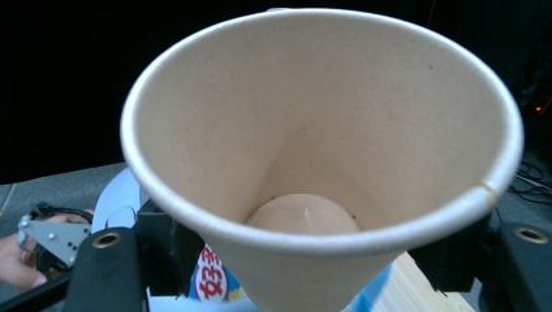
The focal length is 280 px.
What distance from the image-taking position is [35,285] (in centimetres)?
32.8

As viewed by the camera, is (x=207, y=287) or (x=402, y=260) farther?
(x=402, y=260)

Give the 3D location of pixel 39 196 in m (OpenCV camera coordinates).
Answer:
(-1.228, 0.215, 1.462)

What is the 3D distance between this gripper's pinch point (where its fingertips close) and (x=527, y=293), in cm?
7.4

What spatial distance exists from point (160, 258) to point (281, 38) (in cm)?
7.3

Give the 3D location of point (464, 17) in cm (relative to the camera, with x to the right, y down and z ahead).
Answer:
(93.1, -68.3, 138.5)

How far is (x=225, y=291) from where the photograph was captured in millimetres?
162

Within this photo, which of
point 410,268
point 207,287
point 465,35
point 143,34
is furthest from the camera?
point 465,35

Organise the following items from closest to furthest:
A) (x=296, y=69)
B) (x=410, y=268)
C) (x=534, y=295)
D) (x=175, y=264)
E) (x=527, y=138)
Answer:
1. (x=534, y=295)
2. (x=175, y=264)
3. (x=296, y=69)
4. (x=410, y=268)
5. (x=527, y=138)

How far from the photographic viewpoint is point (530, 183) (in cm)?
150.2

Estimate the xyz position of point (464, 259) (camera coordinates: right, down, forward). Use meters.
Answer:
(0.046, 0.025, 0.069)

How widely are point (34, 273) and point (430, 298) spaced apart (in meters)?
0.521

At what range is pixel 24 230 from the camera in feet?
1.044

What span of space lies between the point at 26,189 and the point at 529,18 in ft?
8.323

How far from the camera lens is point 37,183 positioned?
1.535m

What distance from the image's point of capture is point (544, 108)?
1531mm

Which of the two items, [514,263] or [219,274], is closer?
[514,263]

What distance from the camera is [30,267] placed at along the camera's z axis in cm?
34.0

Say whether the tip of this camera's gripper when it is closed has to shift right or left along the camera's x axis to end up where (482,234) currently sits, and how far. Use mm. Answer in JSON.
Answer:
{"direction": "right", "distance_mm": 40}

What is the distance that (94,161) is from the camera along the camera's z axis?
117.7 centimetres

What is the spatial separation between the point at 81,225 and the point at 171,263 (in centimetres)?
35.8

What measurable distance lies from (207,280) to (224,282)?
10 mm

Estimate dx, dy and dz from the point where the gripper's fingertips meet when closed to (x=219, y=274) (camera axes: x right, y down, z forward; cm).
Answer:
(-4.2, 6.5, 5.7)

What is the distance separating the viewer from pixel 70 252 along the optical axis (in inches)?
13.50

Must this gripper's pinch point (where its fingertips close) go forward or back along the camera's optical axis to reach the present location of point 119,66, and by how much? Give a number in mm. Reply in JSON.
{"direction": "forward", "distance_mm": 859}

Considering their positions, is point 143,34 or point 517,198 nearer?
point 143,34

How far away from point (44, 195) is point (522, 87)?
8.533ft
